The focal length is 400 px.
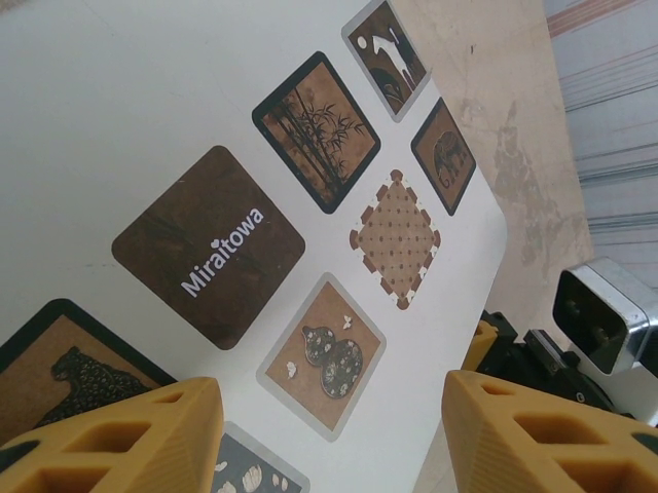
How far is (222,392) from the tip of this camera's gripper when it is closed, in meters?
0.026

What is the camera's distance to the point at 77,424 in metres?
0.069

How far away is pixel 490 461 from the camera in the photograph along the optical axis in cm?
6.8

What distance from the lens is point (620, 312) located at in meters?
0.169

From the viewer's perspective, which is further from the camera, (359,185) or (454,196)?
(454,196)

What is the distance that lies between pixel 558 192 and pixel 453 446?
0.491 meters

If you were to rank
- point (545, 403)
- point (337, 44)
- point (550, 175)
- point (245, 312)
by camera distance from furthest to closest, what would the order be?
point (550, 175) > point (337, 44) > point (245, 312) > point (545, 403)

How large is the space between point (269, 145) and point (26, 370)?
7.5cm

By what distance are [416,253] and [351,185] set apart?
41mm

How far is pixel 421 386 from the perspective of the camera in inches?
5.94

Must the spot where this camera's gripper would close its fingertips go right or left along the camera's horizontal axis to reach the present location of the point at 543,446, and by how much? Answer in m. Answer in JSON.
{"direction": "right", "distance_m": 0.032}

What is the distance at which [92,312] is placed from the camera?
8.0 centimetres

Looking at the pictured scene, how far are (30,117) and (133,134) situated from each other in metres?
0.018

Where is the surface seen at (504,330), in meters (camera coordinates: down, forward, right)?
(0.052, 0.241, 0.109)

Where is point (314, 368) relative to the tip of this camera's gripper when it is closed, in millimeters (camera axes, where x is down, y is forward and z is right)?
(2, 24, -4)

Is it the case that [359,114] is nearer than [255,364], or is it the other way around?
[255,364]

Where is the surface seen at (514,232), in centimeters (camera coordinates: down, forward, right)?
(-1.1, 40.1, 19.1)

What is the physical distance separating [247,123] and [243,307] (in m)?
0.049

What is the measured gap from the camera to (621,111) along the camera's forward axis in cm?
53.9

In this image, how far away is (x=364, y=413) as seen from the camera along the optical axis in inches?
5.14

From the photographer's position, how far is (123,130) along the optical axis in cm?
8.6

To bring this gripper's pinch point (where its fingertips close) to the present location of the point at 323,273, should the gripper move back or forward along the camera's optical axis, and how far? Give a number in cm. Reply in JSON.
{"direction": "forward", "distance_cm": 2.8}

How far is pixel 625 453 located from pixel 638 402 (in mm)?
164

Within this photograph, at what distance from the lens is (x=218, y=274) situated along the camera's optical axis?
3.90 inches

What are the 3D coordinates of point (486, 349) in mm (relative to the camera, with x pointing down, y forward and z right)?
(63, 238, 97)

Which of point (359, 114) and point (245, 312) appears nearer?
point (245, 312)

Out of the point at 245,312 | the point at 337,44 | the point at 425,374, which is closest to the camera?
the point at 245,312
